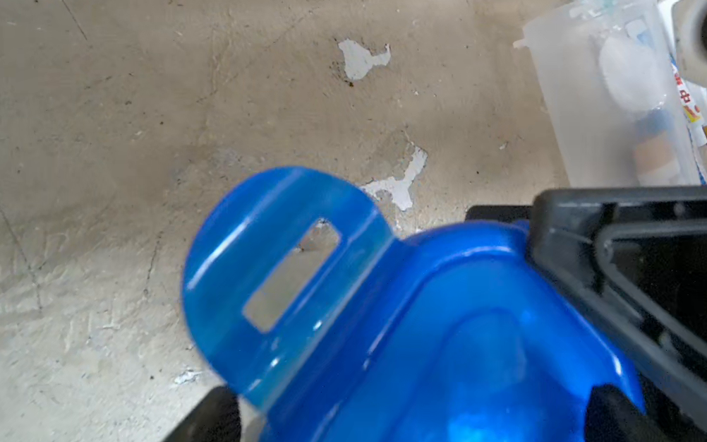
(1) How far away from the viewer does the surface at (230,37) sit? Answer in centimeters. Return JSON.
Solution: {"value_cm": 22.2}
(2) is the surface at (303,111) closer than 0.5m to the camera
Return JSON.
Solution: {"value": true}
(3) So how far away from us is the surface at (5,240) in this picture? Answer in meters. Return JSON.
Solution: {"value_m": 0.192}
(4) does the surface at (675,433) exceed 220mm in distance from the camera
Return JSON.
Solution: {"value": false}
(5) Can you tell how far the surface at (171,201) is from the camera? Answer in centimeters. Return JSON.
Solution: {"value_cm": 21.2}
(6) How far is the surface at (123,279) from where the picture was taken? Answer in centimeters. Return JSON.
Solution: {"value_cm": 20.5}
